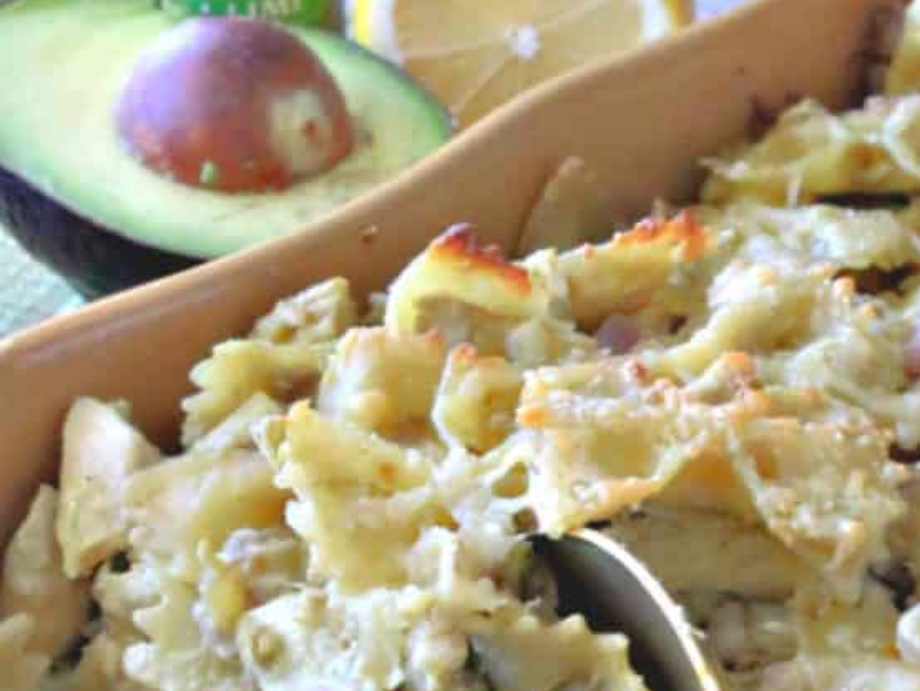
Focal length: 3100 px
Q1. Could you estimate how far the avocado pit is from the camera, in meters? Format: JSON
A1. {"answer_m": 0.53}

Q2. Could you estimate how far the spot at pixel column 301, row 439 is from the camera, in meters? Format: JSON
A2. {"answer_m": 0.44}

Q3. Could you estimate how far the spot at pixel column 113, row 95 is from the camera, in meters? Format: JSON
A3. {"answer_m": 0.54}

Q4. Could you estimate how far the spot at pixel column 316, row 298 is from the camera, in meters? Format: JSON
A4. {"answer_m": 0.47}

Q5. Could you estimate how far the spot at pixel column 530, row 515 is from the camera, in meters? Format: JSON
A5. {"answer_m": 0.44}

Q6. Find the real distance, not the image one, between the spot at pixel column 316, row 298 and the avocado pit @ column 233, row 108. Use meters. Format: JSON
A6. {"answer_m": 0.07}

